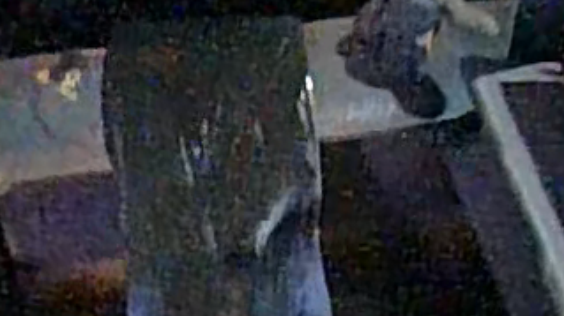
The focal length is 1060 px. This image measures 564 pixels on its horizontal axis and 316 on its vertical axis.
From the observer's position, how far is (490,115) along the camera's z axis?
1.912ft

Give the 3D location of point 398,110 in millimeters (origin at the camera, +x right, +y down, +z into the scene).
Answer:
(73, -30, 661)

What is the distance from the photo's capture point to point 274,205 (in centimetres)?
62.9

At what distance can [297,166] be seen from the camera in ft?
2.08

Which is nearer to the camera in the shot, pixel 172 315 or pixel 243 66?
pixel 172 315

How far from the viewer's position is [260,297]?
2.021ft

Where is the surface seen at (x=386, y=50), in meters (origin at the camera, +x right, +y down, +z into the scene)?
(0.066, -0.068, 0.670)

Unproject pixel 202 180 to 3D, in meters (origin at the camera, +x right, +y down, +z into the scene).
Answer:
(-0.047, 0.014, 0.634)

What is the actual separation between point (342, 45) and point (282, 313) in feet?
0.59

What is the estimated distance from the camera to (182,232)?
0.62 meters

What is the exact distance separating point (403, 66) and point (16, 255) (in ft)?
1.00

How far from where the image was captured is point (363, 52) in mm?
674

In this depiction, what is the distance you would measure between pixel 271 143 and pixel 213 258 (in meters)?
0.08

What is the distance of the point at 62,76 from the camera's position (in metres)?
0.67

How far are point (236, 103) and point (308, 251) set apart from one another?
105mm

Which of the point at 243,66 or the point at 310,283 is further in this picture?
the point at 243,66

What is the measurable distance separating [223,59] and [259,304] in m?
0.17

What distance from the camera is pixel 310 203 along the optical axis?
2.048 ft

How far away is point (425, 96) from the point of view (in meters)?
0.68

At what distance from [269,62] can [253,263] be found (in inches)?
5.29

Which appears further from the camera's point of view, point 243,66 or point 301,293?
point 243,66
